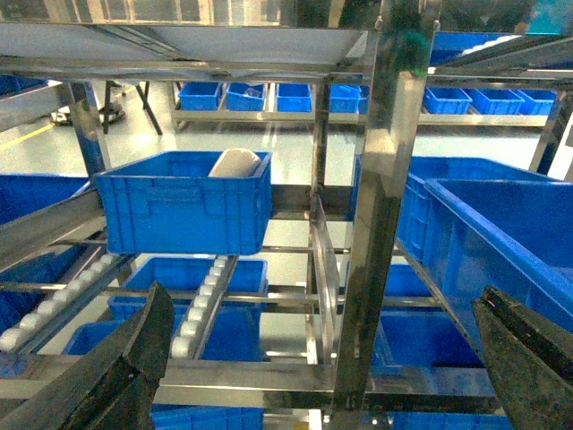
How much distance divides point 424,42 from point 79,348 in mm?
926

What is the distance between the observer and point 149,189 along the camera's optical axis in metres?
0.68

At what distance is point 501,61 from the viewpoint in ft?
1.53

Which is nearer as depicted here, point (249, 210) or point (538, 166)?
point (249, 210)

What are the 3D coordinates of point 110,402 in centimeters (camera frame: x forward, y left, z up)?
(7.5, 3.9, -3.8)

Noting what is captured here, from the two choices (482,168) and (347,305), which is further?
(482,168)

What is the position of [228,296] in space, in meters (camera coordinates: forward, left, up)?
(0.670, 0.123, -0.137)

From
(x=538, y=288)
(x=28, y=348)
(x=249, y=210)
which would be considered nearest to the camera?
(x=538, y=288)

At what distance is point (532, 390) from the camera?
7.5cm

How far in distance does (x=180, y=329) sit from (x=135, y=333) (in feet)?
1.57

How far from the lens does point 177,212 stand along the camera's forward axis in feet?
2.29

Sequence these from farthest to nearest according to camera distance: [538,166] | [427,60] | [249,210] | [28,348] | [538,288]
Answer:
[538,166] → [249,210] → [28,348] → [538,288] → [427,60]

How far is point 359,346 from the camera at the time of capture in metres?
0.38

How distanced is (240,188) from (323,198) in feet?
1.55

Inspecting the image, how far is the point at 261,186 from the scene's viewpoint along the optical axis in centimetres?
78.4

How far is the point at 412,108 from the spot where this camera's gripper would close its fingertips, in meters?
0.20

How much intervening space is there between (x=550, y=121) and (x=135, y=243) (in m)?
1.10

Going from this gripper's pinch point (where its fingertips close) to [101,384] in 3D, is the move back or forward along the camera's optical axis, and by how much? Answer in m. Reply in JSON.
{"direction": "back", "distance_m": 0.028}

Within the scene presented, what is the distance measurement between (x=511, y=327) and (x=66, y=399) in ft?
0.31

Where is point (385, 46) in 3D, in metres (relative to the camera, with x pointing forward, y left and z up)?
(0.237, -0.060, 0.117)

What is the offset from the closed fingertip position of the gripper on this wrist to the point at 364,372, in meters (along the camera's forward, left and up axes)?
(0.302, -0.070, -0.146)

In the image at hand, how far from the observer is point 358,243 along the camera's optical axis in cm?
32.0

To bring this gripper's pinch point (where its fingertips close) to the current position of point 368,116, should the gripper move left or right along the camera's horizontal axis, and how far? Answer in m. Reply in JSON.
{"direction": "right", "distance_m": 0.045}

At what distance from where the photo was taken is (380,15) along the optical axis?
232 mm

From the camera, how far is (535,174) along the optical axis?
0.83 m

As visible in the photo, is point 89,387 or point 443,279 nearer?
point 89,387

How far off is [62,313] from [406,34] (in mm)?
612
